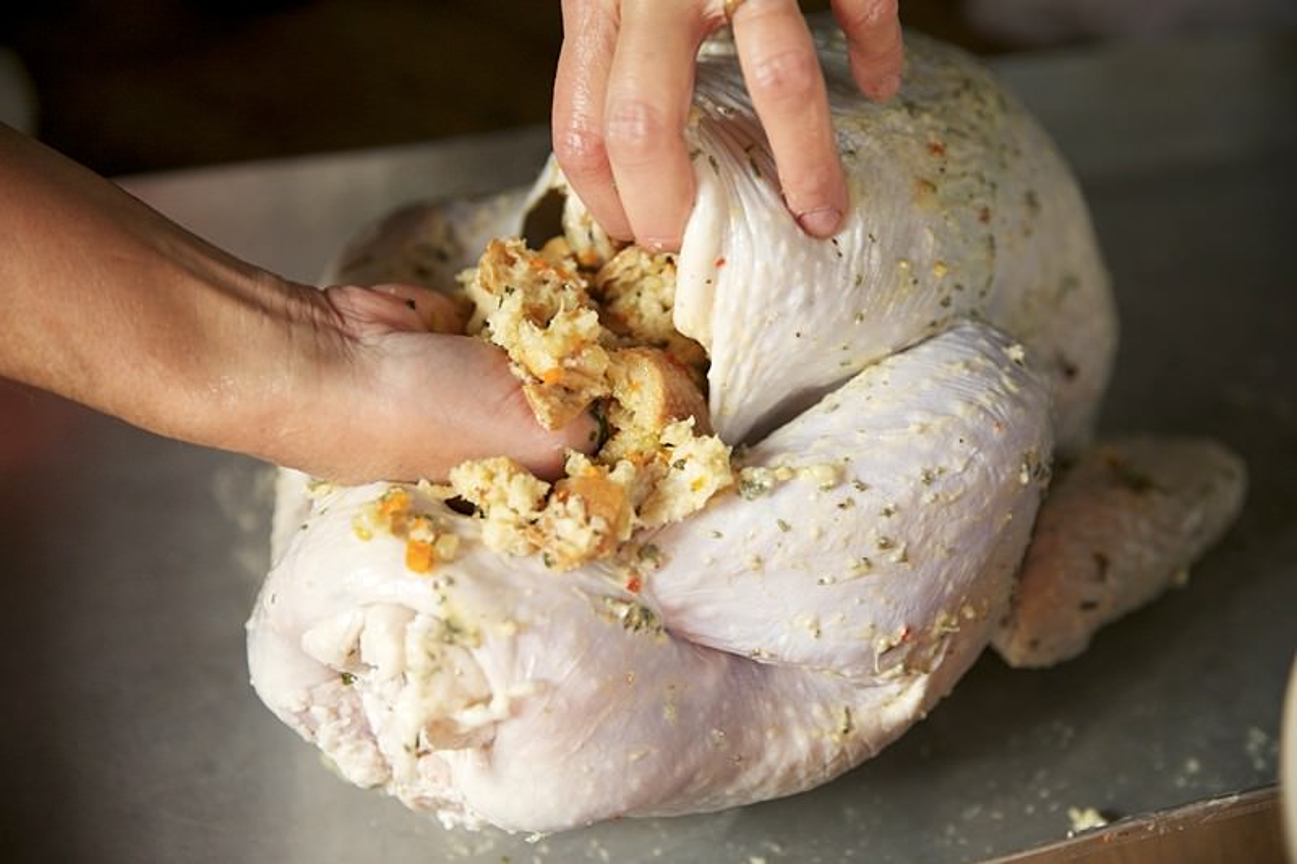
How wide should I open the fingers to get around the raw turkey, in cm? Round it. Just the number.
22

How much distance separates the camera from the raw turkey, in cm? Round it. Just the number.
73

